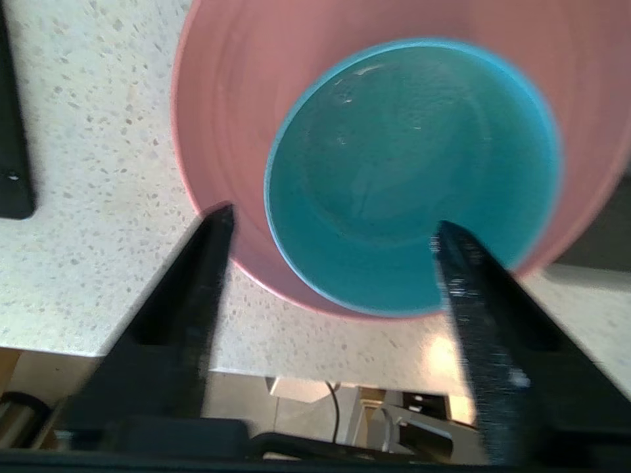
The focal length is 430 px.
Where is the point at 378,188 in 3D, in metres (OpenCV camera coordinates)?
(0.032, -0.025, 0.222)

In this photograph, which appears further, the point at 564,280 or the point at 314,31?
the point at 564,280

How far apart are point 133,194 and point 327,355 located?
0.162 metres

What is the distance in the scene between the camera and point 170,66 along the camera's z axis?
20.9 cm

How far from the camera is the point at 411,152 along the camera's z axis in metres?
0.217

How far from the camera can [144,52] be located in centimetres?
20.5

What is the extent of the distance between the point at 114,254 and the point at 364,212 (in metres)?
0.154

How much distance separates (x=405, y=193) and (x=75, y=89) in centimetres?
17.7

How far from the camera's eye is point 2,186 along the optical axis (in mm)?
230

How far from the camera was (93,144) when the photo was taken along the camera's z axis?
0.226 m

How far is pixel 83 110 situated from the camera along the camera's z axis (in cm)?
21.6

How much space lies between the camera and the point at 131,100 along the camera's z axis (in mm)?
216

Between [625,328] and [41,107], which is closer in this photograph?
[41,107]

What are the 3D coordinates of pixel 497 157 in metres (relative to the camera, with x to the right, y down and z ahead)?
(0.084, -0.036, 0.200)

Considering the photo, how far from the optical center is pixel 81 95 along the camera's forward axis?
8.40 inches

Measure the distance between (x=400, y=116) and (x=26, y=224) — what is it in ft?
0.729

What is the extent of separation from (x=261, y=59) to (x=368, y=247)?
0.349 feet

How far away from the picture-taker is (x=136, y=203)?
24.2 centimetres

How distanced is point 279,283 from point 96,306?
0.134 m

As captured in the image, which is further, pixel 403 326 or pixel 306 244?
pixel 403 326

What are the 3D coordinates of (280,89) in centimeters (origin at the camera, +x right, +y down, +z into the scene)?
(-1.7, -7.2, 21.0)
